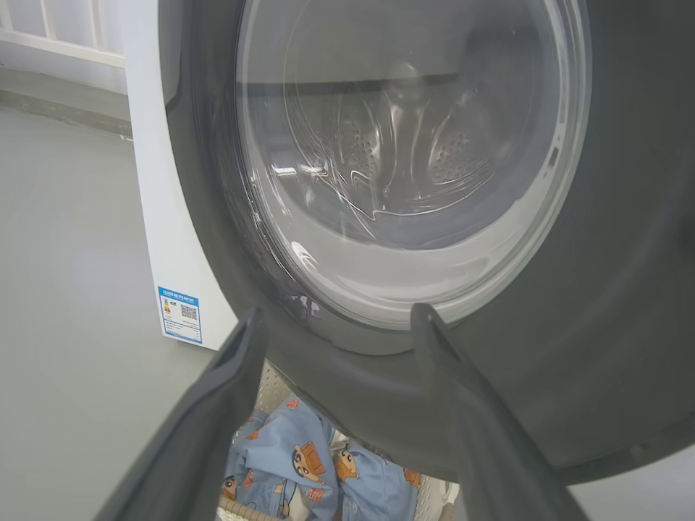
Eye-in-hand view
[request] Which of the two, the point at (79, 359) or the point at (58, 43), is further from the camera?
[reply] The point at (58, 43)
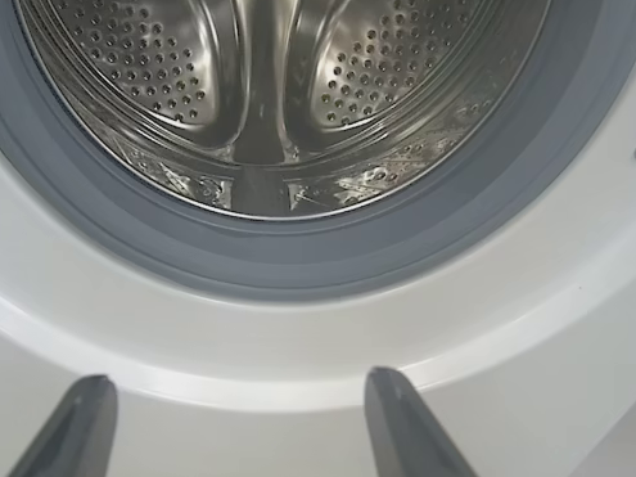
[request] Which of the two, the point at (183, 301) or the perforated steel drum @ (284, 22), is further from the camera?
[reply] The perforated steel drum @ (284, 22)
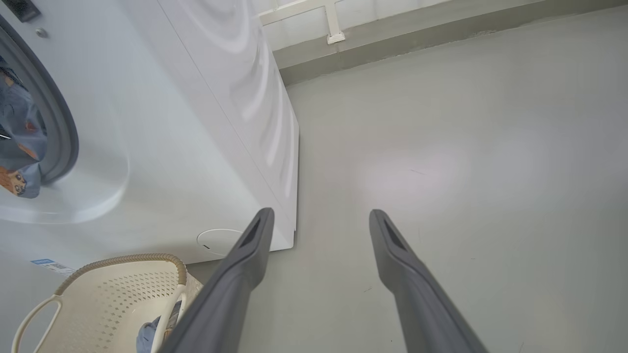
[request] Which of the two, the point at (278, 268) or the grey gasket @ (61, 133), is further from the camera?
[reply] The point at (278, 268)
